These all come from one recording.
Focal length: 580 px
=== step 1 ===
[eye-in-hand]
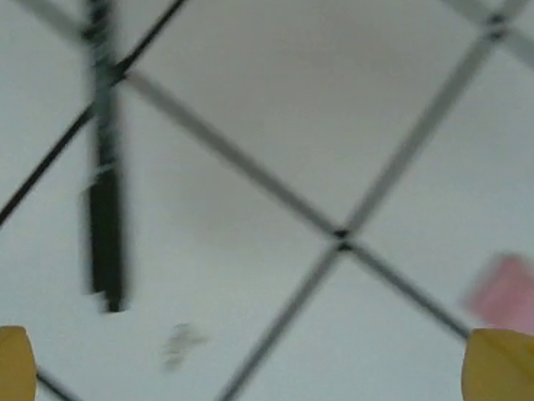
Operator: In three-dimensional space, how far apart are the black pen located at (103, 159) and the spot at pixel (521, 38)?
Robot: Around 163 mm.
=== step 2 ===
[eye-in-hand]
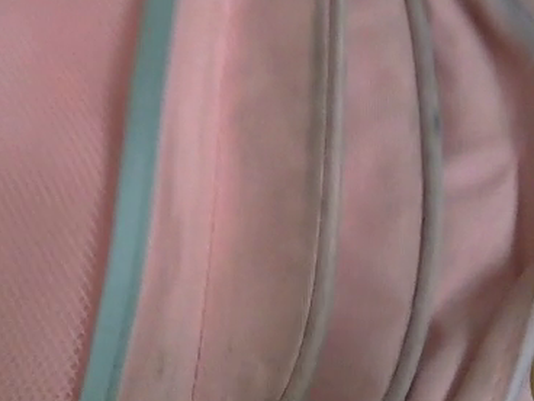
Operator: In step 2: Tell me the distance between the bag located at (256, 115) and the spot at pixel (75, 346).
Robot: Around 76 mm.
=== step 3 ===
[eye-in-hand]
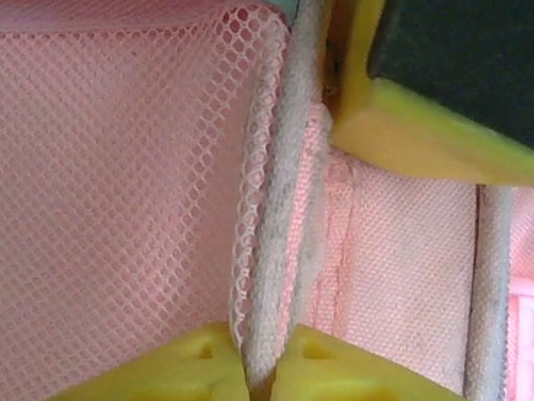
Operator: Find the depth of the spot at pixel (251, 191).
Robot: Around 87 mm.
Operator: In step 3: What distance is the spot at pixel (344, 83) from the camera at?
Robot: Around 86 mm.
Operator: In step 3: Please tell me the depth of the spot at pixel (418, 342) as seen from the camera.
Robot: Around 112 mm.
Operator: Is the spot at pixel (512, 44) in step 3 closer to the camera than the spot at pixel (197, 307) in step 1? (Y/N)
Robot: Y.
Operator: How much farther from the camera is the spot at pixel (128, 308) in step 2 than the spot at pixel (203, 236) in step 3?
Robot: 39 mm.
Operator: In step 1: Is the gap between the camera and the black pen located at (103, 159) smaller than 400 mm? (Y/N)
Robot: Y.
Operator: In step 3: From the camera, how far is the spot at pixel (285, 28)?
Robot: Around 90 mm.
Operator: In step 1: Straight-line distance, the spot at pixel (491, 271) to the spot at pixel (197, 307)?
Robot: Around 106 mm.
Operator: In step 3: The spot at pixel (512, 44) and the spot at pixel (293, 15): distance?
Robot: Around 38 mm.
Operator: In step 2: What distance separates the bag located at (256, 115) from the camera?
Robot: Around 153 mm.
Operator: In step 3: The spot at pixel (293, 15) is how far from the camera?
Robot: Around 90 mm.
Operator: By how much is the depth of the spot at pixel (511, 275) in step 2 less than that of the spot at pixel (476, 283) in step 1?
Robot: 36 mm.
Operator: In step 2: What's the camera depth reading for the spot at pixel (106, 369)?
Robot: Around 137 mm.
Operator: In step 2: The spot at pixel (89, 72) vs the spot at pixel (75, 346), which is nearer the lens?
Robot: The spot at pixel (75, 346).
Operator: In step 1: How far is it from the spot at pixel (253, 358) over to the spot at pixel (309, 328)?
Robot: Around 22 mm.
